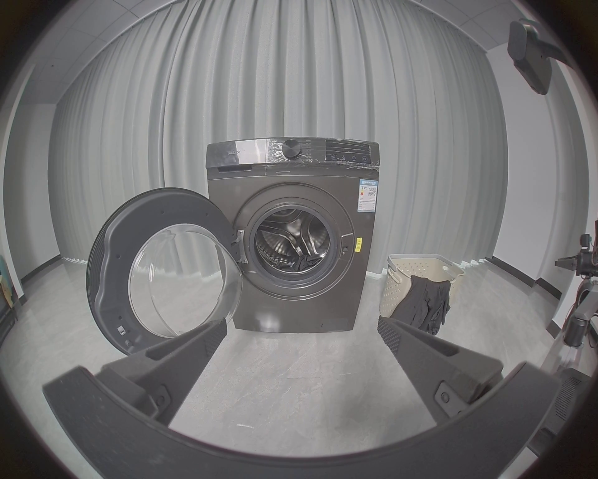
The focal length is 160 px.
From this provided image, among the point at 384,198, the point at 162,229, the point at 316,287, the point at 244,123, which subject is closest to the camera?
the point at 162,229

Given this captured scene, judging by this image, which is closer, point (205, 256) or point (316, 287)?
point (316, 287)

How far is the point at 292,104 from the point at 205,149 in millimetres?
665

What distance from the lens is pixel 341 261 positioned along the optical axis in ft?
2.00

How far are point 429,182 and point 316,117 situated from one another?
989 millimetres

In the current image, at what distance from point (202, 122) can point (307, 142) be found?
36.82 inches

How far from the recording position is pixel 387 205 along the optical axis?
42.63 inches

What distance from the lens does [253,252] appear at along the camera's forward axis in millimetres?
599

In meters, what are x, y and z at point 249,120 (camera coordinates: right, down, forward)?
(-0.323, -0.777, 0.896)

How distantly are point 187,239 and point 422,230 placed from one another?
6.201ft

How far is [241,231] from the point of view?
575 mm

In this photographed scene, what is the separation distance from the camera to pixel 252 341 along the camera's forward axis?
27.22 inches

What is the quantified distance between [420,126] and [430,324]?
1.31 m

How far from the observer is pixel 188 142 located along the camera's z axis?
2.891ft

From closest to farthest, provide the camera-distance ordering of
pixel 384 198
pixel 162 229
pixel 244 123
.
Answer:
pixel 162 229, pixel 244 123, pixel 384 198

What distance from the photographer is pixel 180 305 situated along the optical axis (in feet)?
2.81

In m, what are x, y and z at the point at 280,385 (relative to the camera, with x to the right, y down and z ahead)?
(-0.072, 0.571, 0.490)

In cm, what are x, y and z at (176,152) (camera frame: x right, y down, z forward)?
(-88.1, -61.4, 90.2)

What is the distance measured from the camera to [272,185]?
0.52 metres

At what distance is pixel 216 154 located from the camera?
1.556ft

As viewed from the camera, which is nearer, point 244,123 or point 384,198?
point 244,123

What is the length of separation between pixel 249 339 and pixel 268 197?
0.67 meters

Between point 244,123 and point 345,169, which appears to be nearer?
point 345,169
